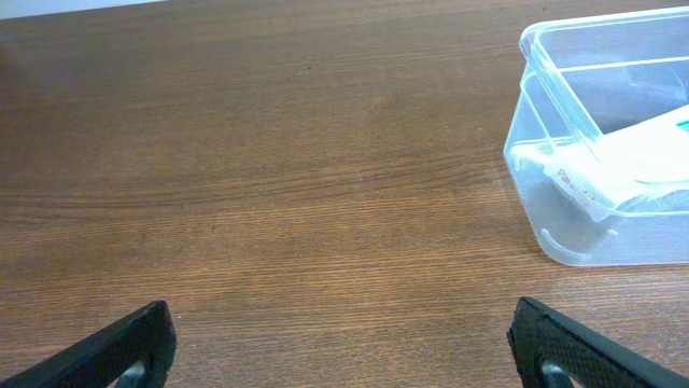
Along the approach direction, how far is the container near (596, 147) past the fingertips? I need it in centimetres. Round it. ~9 centimetres
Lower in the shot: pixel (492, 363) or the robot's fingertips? pixel (492, 363)
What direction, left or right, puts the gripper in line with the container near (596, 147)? right
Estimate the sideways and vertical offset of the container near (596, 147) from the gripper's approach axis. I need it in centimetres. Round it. right: 12 centimetres, up: 2 centimetres
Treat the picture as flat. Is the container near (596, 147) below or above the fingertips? above
